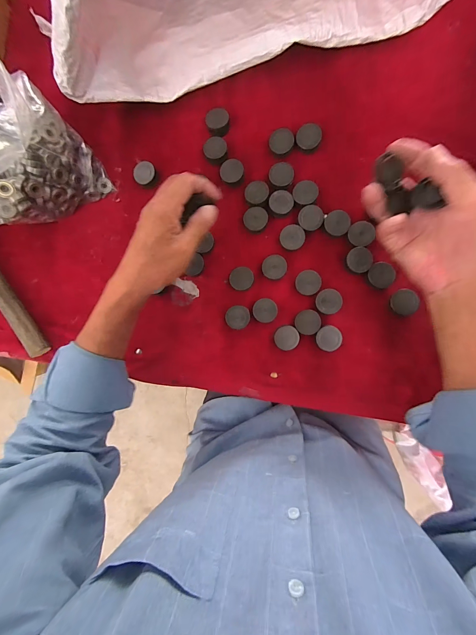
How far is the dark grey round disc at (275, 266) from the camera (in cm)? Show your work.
Edges: (261, 267), (287, 267)
Physical span ≈ 3.5 cm
Apparent span = 287 − 261 = 26 px
Focal length ≈ 280 px
Depth = focal length × physical span ÷ apparent span = 280 × 3.5 ÷ 26 = 37.7 cm
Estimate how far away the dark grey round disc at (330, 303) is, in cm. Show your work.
Edges: (315, 301), (343, 301)
Physical span ≈ 3.7 cm
Apparent span = 343 − 315 = 28 px
Depth = focal length × physical span ÷ apparent span = 280 × 3.7 ÷ 28 = 37.0 cm
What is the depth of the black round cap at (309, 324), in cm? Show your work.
Edges: (294, 322), (321, 322)
Physical span ≈ 3.6 cm
Apparent span = 321 − 294 = 27 px
Depth = focal length × physical span ÷ apparent span = 280 × 3.6 ÷ 27 = 37.3 cm
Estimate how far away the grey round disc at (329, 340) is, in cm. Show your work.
Edges: (315, 338), (342, 338)
Physical span ≈ 3.6 cm
Apparent span = 342 − 315 = 27 px
Depth = focal length × physical span ÷ apparent span = 280 × 3.6 ÷ 27 = 37.3 cm
